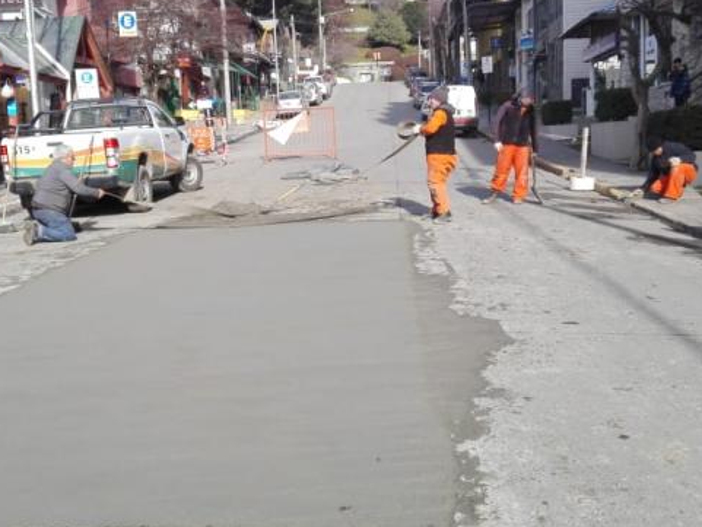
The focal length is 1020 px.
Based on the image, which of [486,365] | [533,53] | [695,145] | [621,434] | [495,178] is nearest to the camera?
[621,434]

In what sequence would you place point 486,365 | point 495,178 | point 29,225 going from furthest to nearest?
point 495,178
point 29,225
point 486,365

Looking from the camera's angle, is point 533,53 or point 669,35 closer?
point 669,35

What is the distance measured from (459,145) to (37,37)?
13971 mm

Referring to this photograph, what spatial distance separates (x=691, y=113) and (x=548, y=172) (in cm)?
435

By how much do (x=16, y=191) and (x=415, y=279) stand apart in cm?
901

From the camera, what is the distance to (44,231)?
13837 mm

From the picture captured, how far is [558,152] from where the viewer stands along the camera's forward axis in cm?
2882

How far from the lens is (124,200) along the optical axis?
16723mm

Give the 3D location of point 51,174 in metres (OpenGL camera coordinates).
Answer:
(-3.97, 1.18, -13.53)

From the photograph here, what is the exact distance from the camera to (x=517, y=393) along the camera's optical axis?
6045mm

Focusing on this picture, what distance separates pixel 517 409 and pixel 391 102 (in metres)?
64.1

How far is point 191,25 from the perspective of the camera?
145 feet

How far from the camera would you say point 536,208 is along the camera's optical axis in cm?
1619

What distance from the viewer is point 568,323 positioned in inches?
312

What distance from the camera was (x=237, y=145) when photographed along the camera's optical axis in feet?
136

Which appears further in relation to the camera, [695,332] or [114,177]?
[114,177]

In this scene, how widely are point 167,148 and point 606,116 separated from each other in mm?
14098

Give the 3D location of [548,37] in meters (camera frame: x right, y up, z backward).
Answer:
(9.33, 10.71, -48.21)

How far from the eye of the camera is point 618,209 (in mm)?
16310

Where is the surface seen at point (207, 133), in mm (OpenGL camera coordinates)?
(-4652, 4225, -33169)

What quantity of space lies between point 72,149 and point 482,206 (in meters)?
6.48

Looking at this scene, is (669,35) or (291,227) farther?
(669,35)
